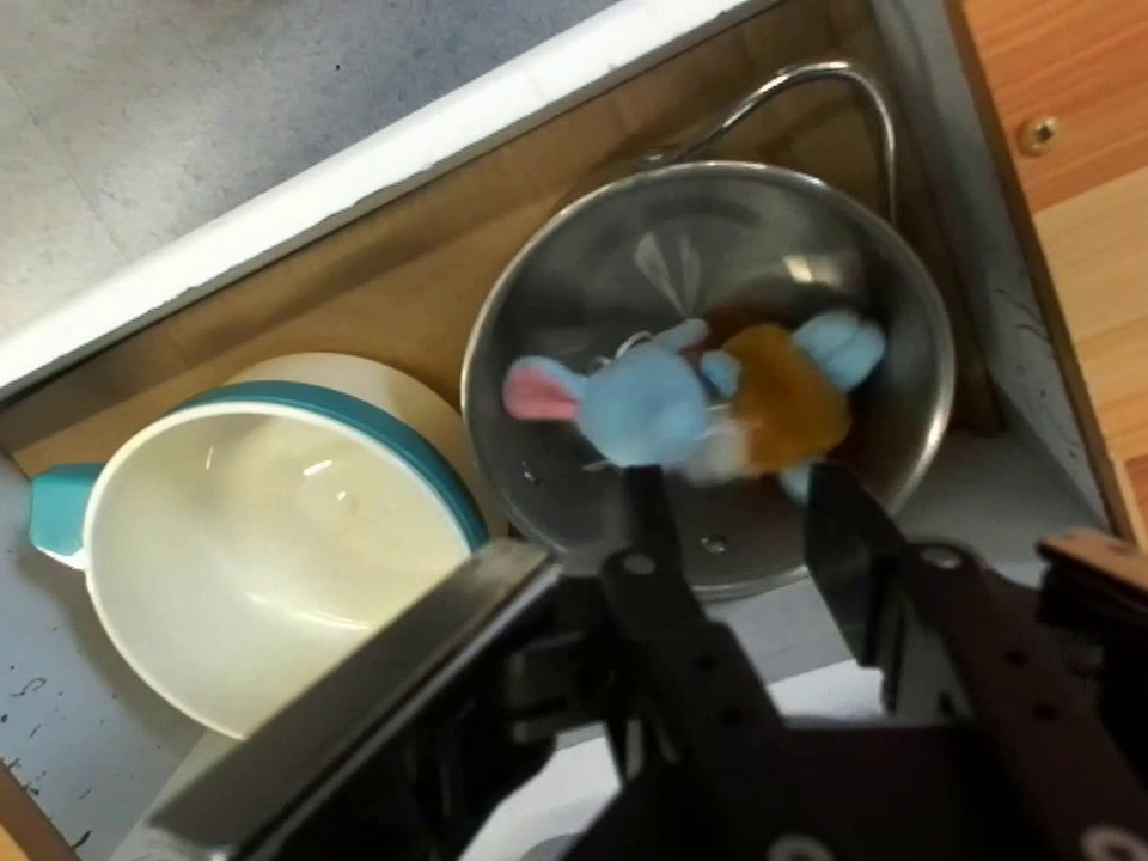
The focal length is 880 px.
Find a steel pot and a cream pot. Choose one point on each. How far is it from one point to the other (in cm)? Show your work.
Steel pot: at (590, 281), depth ≈ 25.9 cm
Cream pot: at (273, 526), depth ≈ 32.4 cm
Gap across the image ≈ 14.3 cm
Depth gap = 32.4 − 25.9 = 6.5 cm
Straight-line distance = √(gap across the image² + depth gap²) = √(14.3² + 6.5²) = 15.7 cm
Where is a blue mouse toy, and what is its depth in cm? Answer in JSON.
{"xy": [641, 413], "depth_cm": 26.5}
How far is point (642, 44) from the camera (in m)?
0.20
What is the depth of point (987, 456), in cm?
27.2
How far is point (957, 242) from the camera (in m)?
0.25
